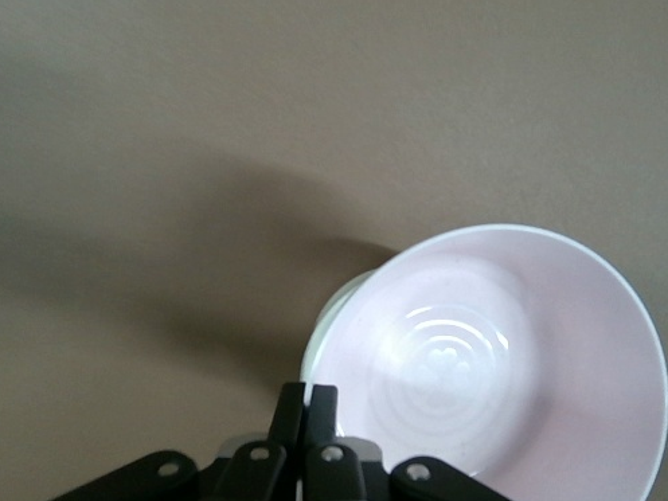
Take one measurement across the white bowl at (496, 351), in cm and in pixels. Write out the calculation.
Physical size ≈ 11.6 cm
Edges: (333, 297), (666, 426)
Size in the image = √((666 − 333)² + (426 − 297)²) = 357 px
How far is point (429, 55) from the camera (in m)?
0.276
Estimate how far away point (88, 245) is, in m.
0.266
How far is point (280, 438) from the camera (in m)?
0.129
